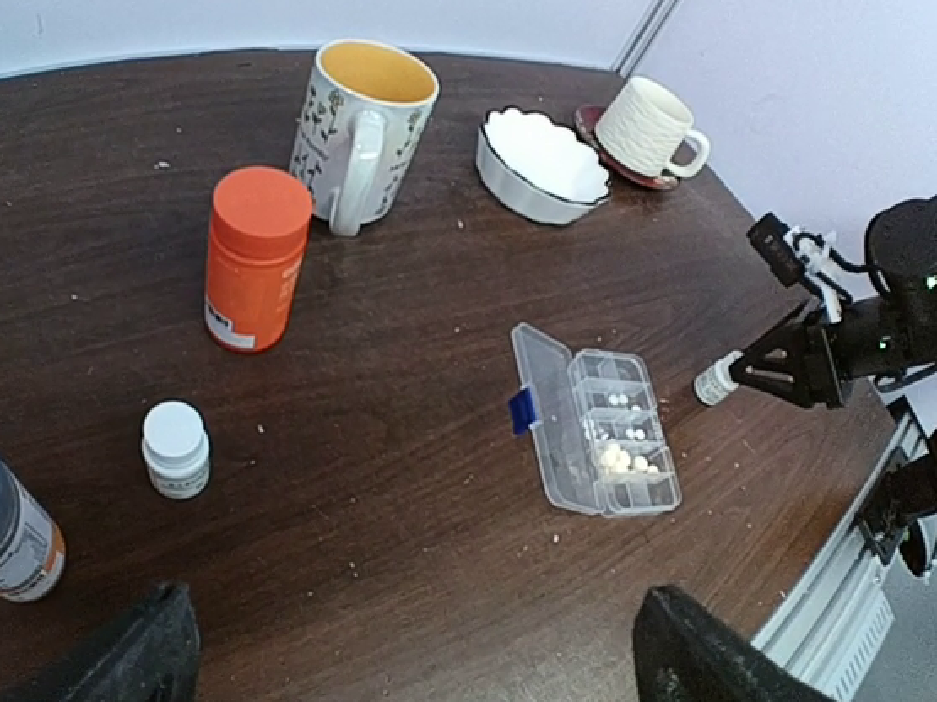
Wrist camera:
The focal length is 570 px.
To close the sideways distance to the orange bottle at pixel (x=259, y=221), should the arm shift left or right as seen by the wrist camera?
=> Left
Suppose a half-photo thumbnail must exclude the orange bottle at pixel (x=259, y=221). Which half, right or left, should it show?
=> Right
